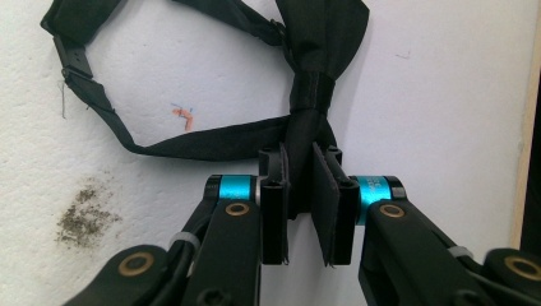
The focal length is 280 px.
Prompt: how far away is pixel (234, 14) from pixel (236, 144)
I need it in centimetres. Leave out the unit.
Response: 5.9

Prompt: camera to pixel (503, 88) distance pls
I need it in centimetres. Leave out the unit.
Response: 13.0

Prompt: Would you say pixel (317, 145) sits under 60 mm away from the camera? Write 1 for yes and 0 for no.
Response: 0

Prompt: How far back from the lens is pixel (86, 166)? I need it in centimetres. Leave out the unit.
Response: 11.3

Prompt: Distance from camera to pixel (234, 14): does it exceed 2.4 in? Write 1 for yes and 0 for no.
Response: 1

